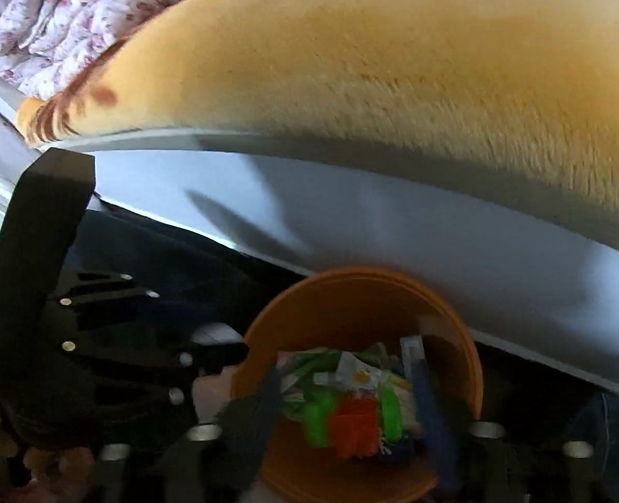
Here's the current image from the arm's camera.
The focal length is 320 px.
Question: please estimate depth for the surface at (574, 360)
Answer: Close to 27.5 cm.

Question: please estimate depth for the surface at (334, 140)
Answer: 13.1 cm or so.

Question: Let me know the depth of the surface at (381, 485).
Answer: Estimated at 25.0 cm.

